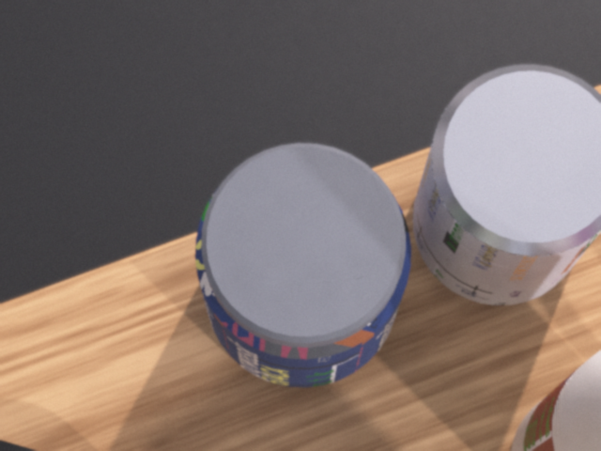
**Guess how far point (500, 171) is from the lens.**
62.3 cm

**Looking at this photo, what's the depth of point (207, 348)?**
71.9 cm

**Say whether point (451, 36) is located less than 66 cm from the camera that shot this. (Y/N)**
N

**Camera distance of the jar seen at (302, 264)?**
61.9 cm

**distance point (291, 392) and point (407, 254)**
10.6 cm

